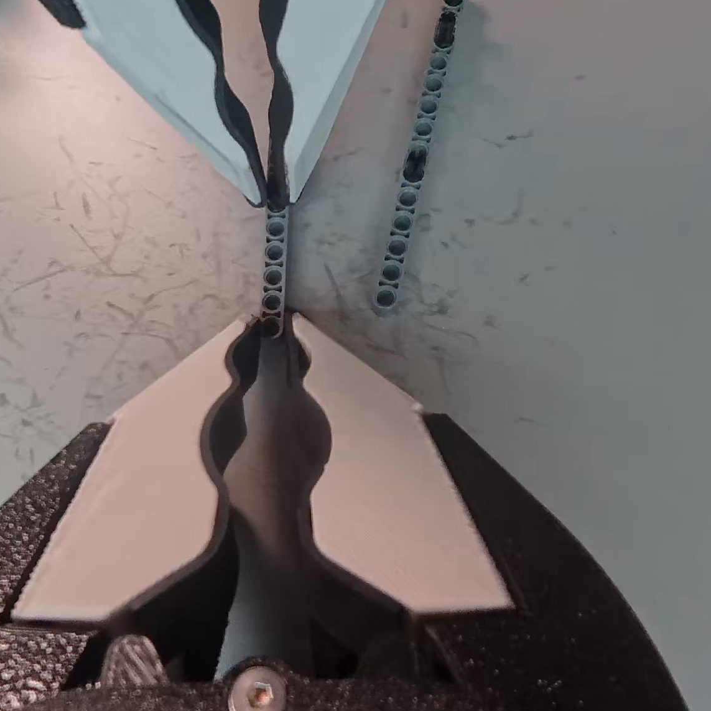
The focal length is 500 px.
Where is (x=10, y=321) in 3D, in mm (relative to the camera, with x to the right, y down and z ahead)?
(-116, -11, 153)

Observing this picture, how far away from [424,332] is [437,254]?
0.025 meters

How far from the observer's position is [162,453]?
0.083m

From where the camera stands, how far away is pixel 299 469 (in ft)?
0.467

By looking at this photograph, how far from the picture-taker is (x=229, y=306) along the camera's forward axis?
15.5 cm

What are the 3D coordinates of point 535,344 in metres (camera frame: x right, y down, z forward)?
(0.049, -0.002, 0.153)

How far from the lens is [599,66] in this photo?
177mm

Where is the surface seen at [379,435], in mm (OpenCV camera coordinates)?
(3, 15, 94)

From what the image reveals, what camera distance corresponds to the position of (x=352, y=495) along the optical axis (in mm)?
80

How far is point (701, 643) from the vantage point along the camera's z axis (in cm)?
13.3

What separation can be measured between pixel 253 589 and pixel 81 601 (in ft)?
0.270

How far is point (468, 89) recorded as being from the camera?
0.175 meters

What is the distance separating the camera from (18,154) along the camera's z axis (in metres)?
0.169

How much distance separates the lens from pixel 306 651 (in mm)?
130
